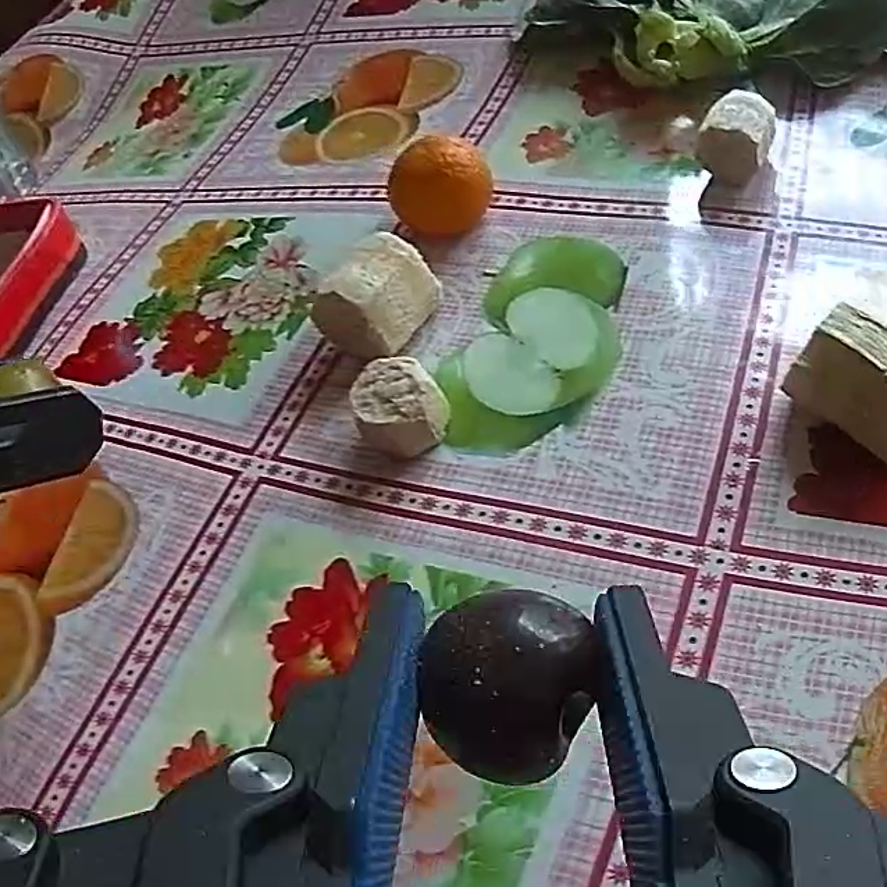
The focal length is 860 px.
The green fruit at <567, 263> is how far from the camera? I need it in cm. 26.0 cm
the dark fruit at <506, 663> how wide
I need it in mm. 23 mm
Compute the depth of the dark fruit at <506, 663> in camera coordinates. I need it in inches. 4.0 in
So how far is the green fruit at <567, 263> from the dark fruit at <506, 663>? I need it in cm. 17.4 cm
